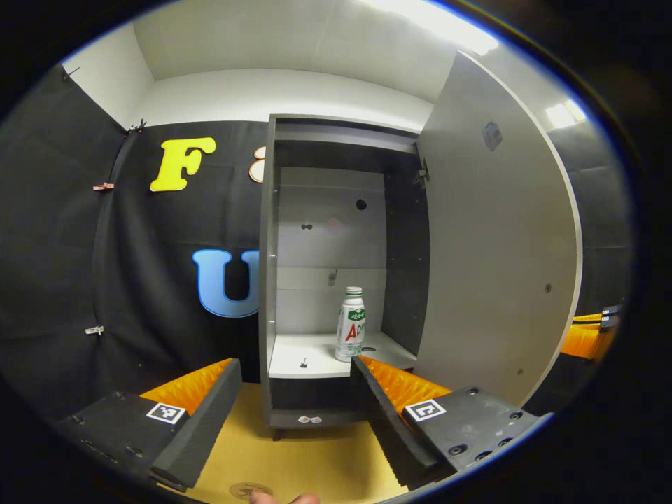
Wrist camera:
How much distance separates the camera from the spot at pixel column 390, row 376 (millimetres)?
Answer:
113 mm
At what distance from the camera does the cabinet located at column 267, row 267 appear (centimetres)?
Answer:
38.4 cm
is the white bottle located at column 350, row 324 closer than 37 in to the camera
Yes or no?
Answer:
Yes
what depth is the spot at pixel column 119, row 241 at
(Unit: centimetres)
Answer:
60.4 cm
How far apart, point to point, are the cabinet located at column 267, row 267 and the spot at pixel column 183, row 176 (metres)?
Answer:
0.754 m
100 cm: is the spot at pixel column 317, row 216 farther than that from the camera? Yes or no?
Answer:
No
